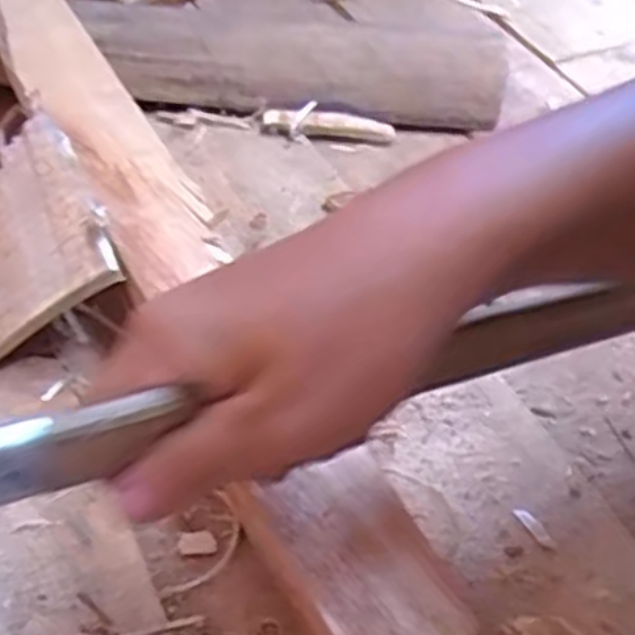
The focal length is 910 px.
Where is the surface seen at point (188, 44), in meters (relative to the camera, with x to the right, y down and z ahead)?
(-0.074, -0.153, 0.524)

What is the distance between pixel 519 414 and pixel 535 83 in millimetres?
274

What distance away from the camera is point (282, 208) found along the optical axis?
1.583ft

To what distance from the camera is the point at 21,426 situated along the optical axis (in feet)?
0.732

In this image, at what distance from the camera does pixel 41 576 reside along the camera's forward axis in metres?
0.316

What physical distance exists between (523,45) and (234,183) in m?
0.236

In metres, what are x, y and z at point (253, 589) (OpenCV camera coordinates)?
(-0.023, 0.099, 0.326)

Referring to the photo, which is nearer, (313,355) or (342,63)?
(313,355)

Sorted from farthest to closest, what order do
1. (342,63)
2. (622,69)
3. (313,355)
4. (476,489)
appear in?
(622,69), (342,63), (476,489), (313,355)

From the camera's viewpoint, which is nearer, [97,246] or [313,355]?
[313,355]

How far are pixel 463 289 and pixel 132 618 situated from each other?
6.44 inches

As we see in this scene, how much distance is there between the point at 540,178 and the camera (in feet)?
0.832

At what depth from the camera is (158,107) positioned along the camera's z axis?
0.528 m

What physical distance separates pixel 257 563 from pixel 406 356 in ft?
0.425

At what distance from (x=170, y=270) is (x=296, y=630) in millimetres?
151

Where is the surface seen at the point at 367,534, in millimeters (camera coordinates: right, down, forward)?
(17, 74, 309)

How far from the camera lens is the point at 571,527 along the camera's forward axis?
359 millimetres

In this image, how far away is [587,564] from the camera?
1.142 ft

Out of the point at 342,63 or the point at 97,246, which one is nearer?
the point at 97,246

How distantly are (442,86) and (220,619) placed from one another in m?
0.348

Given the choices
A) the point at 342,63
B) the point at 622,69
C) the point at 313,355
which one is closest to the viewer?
the point at 313,355

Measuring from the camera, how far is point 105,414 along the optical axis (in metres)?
0.233

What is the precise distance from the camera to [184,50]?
52.5cm
